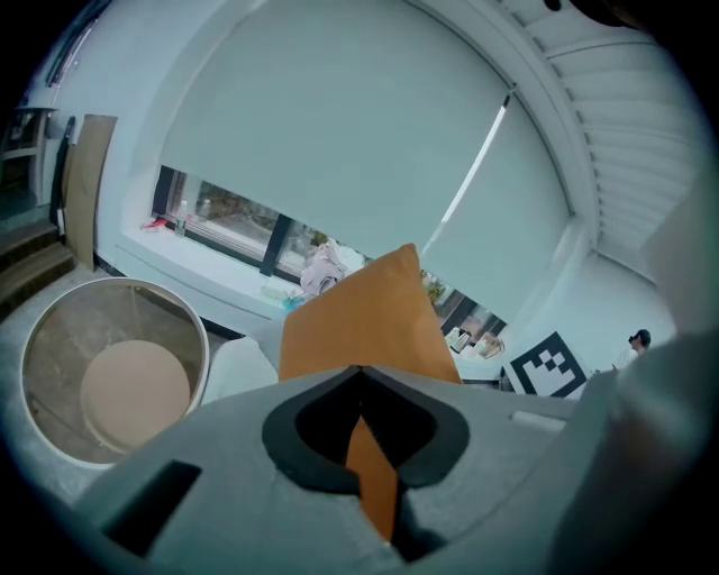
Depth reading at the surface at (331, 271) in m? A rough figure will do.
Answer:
0.85 m or so.
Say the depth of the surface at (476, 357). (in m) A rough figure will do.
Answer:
About 1.57 m from the camera.
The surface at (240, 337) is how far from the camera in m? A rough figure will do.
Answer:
It's 0.86 m away.
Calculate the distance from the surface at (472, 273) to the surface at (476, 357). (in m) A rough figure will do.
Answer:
Straight line: 1.09 m.
